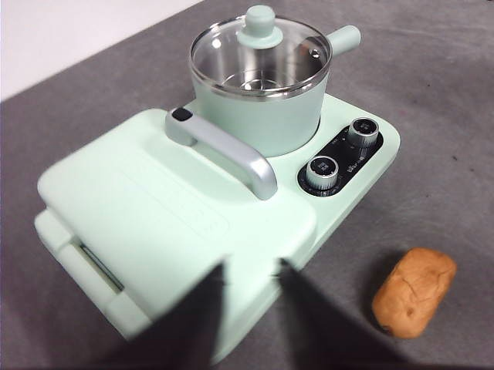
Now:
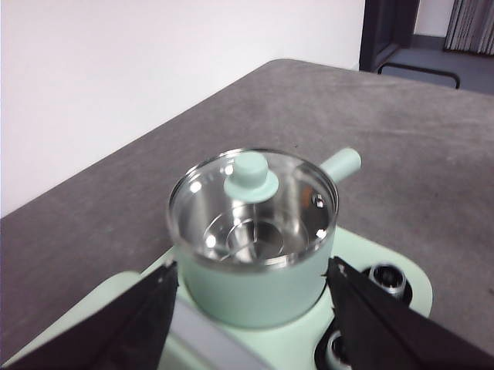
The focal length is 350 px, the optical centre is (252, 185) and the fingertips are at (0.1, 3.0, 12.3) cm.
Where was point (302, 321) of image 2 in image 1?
[292, 154]
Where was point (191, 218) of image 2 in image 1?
[211, 68]
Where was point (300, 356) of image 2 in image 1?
[287, 174]
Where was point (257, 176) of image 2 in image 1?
[264, 24]
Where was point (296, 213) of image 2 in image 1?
[294, 77]
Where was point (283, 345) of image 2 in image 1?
[276, 167]
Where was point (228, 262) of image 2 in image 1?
[238, 91]
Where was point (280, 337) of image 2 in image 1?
[275, 162]
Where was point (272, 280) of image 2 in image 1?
[272, 109]
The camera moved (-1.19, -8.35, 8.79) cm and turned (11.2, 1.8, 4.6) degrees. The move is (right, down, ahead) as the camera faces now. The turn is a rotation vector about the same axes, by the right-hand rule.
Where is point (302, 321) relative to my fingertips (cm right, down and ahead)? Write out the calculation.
Same point in image 1: (292, 154)
Lens distortion: small
With the camera's turn undone = (292, 154) rotated by (-11.2, -1.8, -4.6) degrees = (281, 220)
Shift in y = 220 − 321 = -101 px
Pixels from centre = 220 − 185 = 35 px
Depth = (focal length × move down − pixels from centre × move ahead) / shift = (350 × (-8.35) − 35 × 8.79) / (-101) = (-2922.5 − 307.65) / (-101) = -3230.15 / (-101) = 32.0 cm
Right of the camera = (x − centre x) × depth / focal length = (302 − 252) × 32.0 / 350 = 4.6 cm
Down from the camera = (y − centre y) × depth / focal length = (321 − 185) × 32.0 / 350 = 12.4 cm
From the fingertips = (right, down, depth) − fingertips = (4.6, 12.4, 32.0) − (0.1, 3.0, 12.3) = (4.5, 9.4, 19.7) cm
If I closed now, would that point be between the fingertips? no
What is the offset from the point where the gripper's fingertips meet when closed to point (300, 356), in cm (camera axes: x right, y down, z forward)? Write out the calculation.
Same point in image 1: (287, 174)
Lens distortion: small
With the camera's turn undone = (287, 174) rotated by (-11.2, -1.8, -4.6) degrees = (278, 240)
Shift in y = 240 − 356 = -116 px
Pixels from centre = 240 − 185 = 55 px
Depth = (focal length × move down − pixels from centre × move ahead) / shift = (350 × (-8.35) − 55 × 8.79) / (-116) = (-2922.5 − 483.45) / (-116) = -3405.95 / (-116) = 29.4 cm
Right of the camera = (x − centre x) × depth / focal length = (300 − 252) × 29.4 / 350 = 4.0 cm
Down from the camera = (y − centre y) × depth / focal length = (356 − 185) × 29.4 / 350 = 14.4 cm
From the fingertips = (right, down, depth) − fingertips = (4.0, 14.4, 29.4) − (0.1, 3.0, 12.3) = (3.9, 11.4, 17.1) cm
If I closed now, would that point be between the fingertips? no
